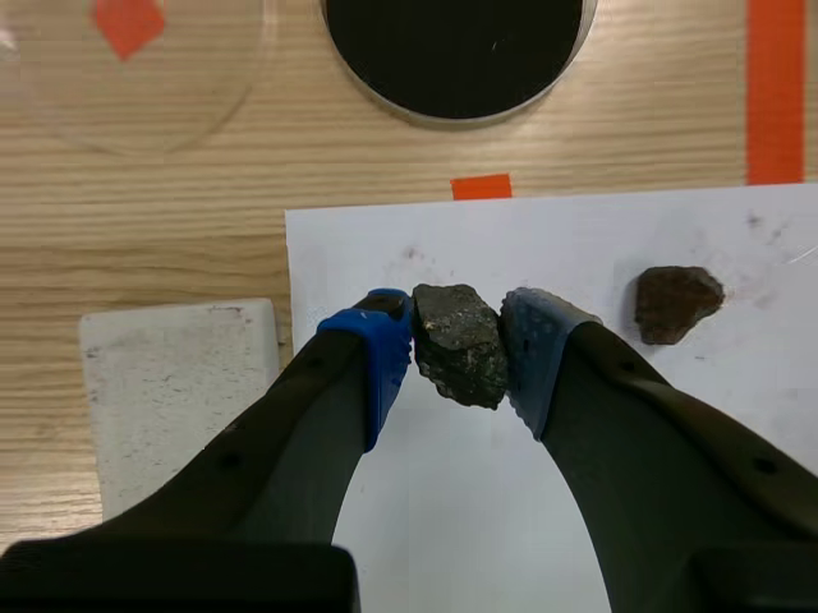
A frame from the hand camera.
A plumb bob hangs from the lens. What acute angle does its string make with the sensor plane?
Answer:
~87°.
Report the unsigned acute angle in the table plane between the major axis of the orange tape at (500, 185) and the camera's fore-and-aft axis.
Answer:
~84°.
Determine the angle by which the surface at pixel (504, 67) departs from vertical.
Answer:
~77°.
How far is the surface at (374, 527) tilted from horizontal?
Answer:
~1°.
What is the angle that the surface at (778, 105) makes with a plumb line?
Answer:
~90°.
